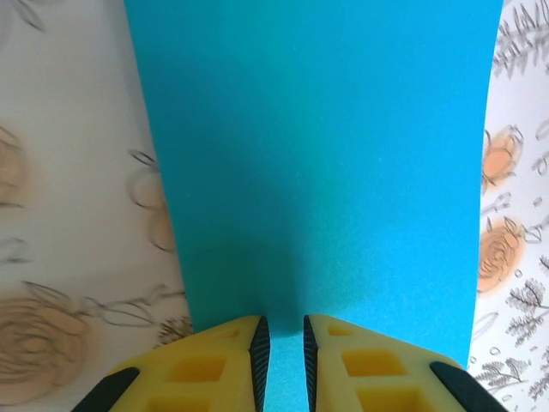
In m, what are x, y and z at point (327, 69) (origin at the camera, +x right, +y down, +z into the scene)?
(0.012, -0.032, 0.079)

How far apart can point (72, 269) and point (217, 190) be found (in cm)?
3.5

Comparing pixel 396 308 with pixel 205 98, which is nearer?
pixel 205 98

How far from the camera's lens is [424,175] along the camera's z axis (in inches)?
3.90

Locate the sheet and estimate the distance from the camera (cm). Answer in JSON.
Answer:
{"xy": [318, 155], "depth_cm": 8.5}

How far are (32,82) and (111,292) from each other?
1.76 inches

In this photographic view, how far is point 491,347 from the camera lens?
5.57 inches

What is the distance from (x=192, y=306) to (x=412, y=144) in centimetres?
7.4

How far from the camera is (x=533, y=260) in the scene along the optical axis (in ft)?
0.45

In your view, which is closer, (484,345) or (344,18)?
(344,18)

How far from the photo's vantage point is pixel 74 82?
0.06 meters

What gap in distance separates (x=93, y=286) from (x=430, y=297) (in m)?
0.10

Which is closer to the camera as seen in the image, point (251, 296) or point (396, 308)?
point (251, 296)

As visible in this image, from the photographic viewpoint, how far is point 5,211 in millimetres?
63

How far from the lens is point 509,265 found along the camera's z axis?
13.0 centimetres

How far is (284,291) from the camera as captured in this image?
3.62 inches

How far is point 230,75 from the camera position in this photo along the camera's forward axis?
0.235ft

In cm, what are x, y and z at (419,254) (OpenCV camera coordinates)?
(4.6, 1.5, 10.7)
